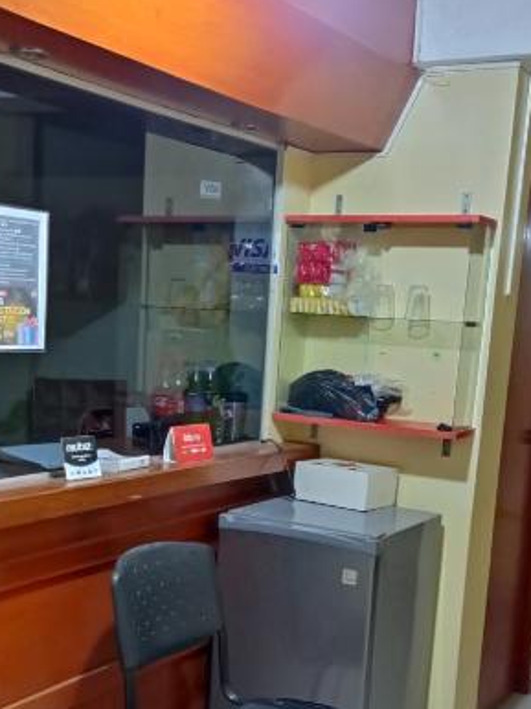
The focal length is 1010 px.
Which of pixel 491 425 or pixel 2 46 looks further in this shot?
pixel 491 425

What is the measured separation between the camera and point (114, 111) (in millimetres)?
2798

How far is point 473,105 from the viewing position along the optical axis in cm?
334

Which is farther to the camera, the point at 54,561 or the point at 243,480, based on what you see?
the point at 243,480

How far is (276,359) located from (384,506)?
0.62 meters

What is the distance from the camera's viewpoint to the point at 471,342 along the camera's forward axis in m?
3.31

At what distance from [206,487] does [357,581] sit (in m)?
0.56

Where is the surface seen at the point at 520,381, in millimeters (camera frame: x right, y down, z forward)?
(957, 109, 3901)

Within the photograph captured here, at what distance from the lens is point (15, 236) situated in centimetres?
247

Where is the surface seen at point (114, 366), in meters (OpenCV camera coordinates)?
(-0.47, 0.04, 3.12)

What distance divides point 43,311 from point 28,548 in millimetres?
608

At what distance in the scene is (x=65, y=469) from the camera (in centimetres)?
255

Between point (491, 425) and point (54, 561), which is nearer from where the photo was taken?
point (54, 561)

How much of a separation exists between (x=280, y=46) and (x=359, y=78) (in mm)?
450

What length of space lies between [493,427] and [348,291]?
664 millimetres

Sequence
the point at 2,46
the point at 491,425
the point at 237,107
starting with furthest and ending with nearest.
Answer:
the point at 491,425, the point at 237,107, the point at 2,46

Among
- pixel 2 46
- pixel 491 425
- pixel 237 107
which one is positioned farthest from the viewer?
pixel 491 425

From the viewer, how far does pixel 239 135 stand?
3.26 metres

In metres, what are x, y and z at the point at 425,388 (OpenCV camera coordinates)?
(0.53, 0.12, 3.40)

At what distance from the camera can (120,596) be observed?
2.40 metres

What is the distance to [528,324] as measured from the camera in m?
3.91

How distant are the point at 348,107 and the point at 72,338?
1.09 m

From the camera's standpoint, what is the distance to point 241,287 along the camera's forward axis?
3481 mm
